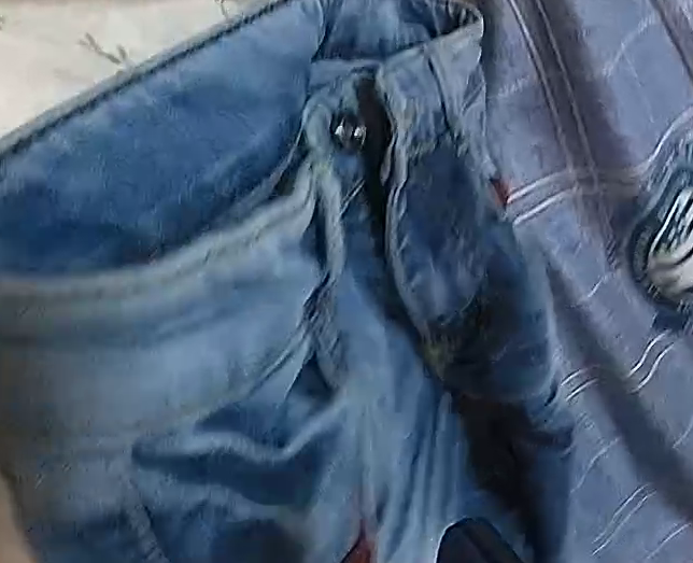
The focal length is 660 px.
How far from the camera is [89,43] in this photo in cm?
12.6

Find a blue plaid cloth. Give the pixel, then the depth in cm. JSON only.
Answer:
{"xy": [675, 46], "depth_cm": 43.1}

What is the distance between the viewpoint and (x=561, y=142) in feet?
1.40

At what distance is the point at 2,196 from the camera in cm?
9.4

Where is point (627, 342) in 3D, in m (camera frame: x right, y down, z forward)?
(0.224, 0.042, 0.485)

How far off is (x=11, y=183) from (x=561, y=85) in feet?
1.25

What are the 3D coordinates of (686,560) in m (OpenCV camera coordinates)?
(0.384, 0.273, 0.597)

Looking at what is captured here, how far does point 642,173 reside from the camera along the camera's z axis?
1.400 ft

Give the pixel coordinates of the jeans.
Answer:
(244, 369)

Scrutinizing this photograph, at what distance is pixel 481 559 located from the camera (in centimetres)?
10.0

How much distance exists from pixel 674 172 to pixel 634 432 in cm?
21.4

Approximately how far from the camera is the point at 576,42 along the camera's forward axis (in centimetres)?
38.4

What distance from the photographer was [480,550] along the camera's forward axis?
10.1 cm

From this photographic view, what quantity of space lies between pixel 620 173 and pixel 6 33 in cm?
41.5

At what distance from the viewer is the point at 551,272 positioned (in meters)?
0.45
